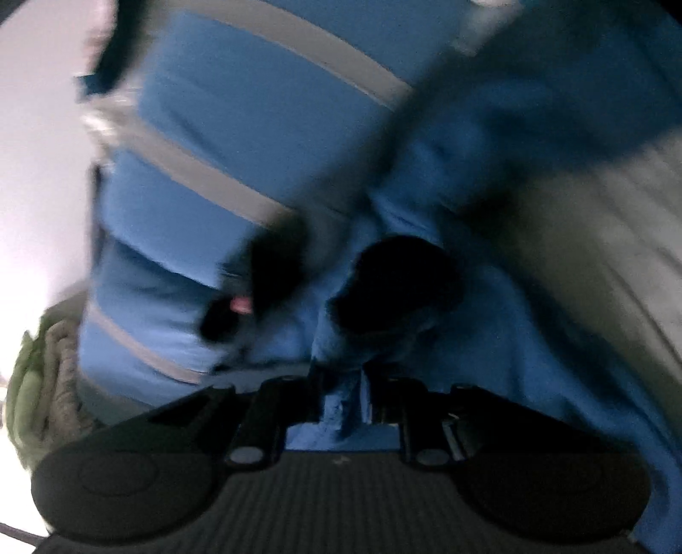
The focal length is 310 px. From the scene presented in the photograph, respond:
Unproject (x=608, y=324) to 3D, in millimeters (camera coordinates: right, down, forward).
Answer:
(150, 21, 127)

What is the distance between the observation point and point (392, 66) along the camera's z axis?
0.288 meters

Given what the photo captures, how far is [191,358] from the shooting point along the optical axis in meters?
0.547

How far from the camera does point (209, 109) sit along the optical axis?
1.003 feet

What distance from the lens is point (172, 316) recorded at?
0.493 m

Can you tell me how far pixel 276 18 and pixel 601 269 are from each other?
1.210 feet

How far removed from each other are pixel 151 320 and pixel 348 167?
0.443 meters

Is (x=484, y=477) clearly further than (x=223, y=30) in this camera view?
No

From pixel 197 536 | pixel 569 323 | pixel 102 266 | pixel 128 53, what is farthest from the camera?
pixel 102 266

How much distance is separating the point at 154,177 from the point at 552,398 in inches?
18.72

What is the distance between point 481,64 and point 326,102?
0.597 feet

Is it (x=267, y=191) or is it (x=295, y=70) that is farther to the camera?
(x=267, y=191)

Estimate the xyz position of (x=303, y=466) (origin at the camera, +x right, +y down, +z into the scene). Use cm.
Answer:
(-0.7, 3.4, 5.3)

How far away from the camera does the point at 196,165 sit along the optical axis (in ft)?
1.141

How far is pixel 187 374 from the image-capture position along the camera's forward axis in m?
0.572

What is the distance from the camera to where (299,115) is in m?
0.319

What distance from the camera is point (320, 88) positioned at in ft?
0.982

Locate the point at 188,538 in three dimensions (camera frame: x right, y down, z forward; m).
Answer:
(-0.023, 0.038, 0.032)

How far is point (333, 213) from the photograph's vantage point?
31.0cm

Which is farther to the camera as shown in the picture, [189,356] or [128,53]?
[189,356]

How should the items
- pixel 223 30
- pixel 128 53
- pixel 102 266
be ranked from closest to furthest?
1. pixel 223 30
2. pixel 128 53
3. pixel 102 266

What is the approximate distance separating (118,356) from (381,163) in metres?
0.627

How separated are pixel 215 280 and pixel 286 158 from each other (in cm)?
23.2
